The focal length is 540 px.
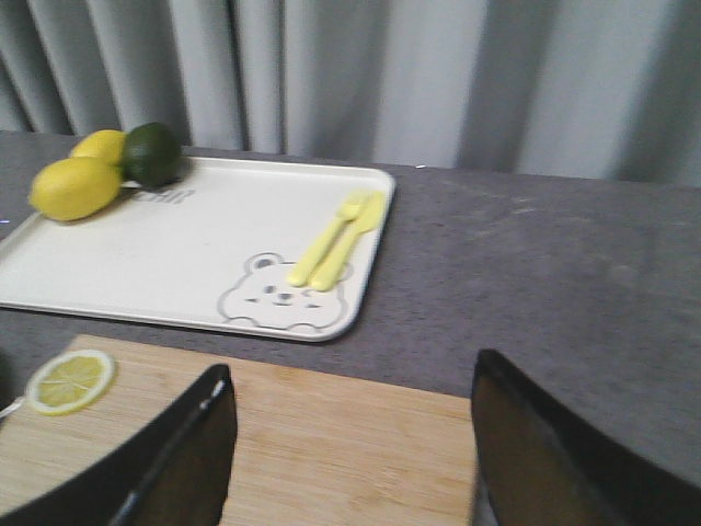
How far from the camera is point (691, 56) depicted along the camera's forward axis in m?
0.542

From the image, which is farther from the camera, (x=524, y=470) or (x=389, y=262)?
(x=389, y=262)

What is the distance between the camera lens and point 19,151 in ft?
2.410

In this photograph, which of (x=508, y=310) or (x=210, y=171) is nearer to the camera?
(x=508, y=310)

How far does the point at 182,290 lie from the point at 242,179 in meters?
0.196

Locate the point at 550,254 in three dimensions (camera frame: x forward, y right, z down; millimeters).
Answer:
(527, 198, 4)

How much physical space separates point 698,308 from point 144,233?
1.743 feet

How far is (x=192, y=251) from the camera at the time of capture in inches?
21.64

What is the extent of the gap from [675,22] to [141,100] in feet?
2.001

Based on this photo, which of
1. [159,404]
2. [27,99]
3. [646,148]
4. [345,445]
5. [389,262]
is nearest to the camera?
[345,445]

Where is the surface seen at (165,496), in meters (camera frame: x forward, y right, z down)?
(0.075, -0.025, 0.034)

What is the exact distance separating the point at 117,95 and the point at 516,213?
51.5 cm

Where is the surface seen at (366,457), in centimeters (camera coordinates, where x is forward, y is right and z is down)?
(35.1, 1.3, 13.4)

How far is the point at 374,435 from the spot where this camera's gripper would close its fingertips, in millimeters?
263

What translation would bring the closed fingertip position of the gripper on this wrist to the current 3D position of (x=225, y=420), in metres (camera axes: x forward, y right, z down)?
(-0.015, -0.026, 0.000)

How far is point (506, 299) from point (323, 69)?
13.59 inches

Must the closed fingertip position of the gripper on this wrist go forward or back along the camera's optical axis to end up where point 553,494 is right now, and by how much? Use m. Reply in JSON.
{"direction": "back", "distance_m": 0.042}

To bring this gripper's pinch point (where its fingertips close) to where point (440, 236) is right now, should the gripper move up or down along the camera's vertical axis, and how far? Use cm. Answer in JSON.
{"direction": "up", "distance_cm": 4.7}

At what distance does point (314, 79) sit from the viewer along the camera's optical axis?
0.642m

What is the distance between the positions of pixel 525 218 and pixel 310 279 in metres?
0.243

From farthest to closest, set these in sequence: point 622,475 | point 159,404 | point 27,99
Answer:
point 27,99 → point 159,404 → point 622,475

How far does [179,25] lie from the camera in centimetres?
63.1

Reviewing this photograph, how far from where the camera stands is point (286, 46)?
0.618 m

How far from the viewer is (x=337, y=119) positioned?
0.688 metres

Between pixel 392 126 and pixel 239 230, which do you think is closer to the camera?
pixel 239 230

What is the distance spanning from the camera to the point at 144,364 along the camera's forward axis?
1.372 ft

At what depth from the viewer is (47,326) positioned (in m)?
0.477
